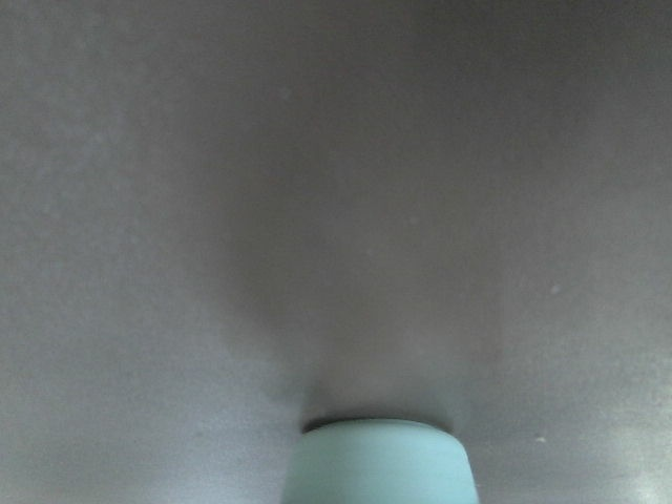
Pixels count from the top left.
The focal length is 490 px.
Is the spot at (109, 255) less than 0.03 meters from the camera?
No.
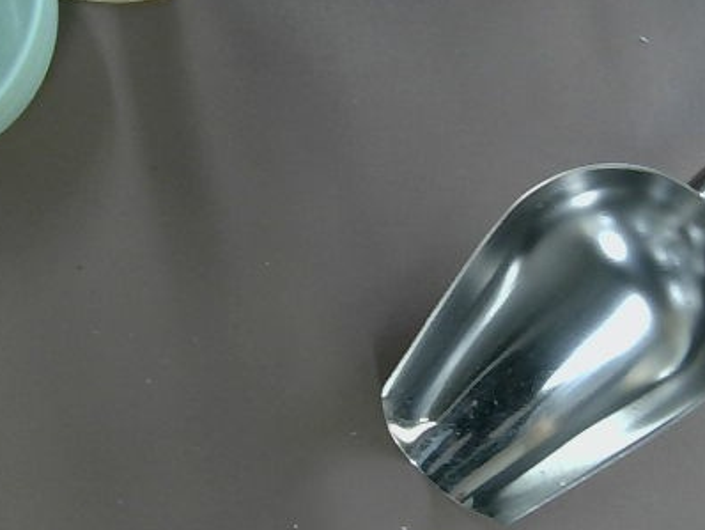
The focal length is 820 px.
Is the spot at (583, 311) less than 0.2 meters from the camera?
No.
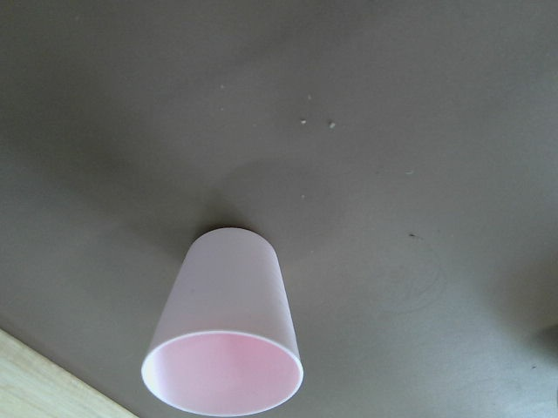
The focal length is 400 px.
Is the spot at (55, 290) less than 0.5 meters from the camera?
Yes.
